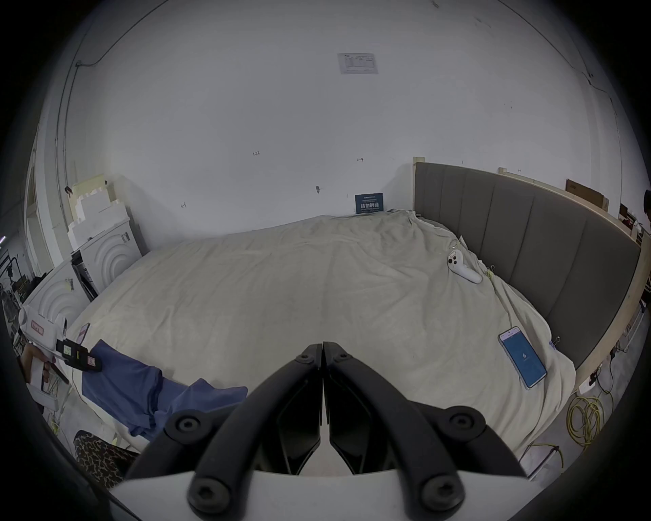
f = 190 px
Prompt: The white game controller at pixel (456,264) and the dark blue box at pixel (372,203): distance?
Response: 76.6 cm

